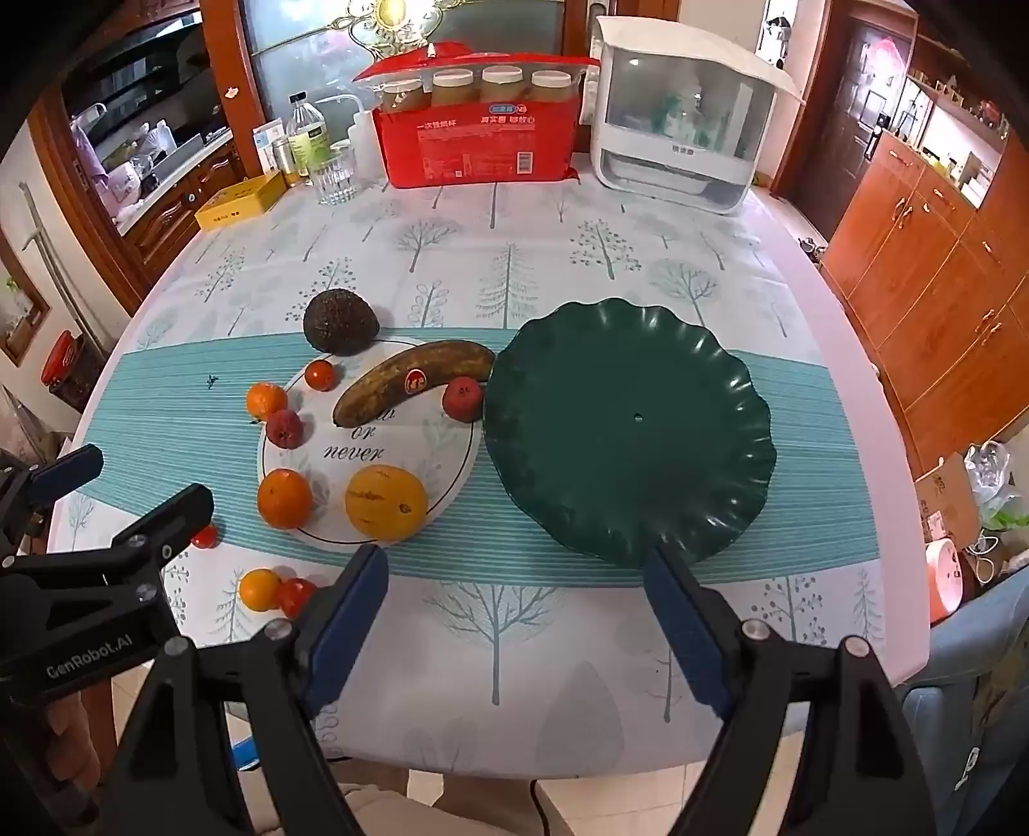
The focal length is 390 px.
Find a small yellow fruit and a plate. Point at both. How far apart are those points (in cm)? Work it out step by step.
Small yellow fruit: at (384, 500), depth: about 23.1 cm
Plate: at (630, 433), depth: about 30.0 cm
Offset across the image: about 17.7 cm
Depth offset = 30.0 - 23.1 = 6.9 cm
Straight-line distance = sqrt(offset across the image^2 + depth offset^2) = sqrt(17.7^2 + 6.9^2) = 19.0 cm
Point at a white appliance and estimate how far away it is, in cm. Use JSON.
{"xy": [701, 140], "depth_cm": 39.0}
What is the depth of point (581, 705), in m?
0.216
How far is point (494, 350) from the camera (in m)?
0.349
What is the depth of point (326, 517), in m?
0.274
